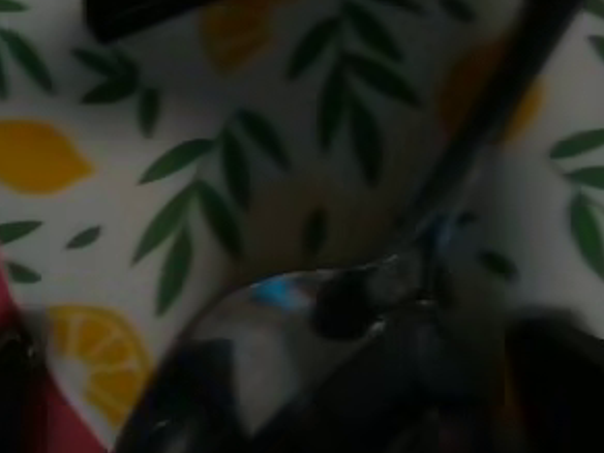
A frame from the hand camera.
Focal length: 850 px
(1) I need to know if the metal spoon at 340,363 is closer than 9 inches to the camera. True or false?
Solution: true
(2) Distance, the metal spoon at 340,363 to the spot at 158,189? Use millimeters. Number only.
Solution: 38
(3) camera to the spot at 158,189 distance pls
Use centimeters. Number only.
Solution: 11.5
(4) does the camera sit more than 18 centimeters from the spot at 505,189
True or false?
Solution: false
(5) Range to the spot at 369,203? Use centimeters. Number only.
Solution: 11.7
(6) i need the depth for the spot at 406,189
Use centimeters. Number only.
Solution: 11.7
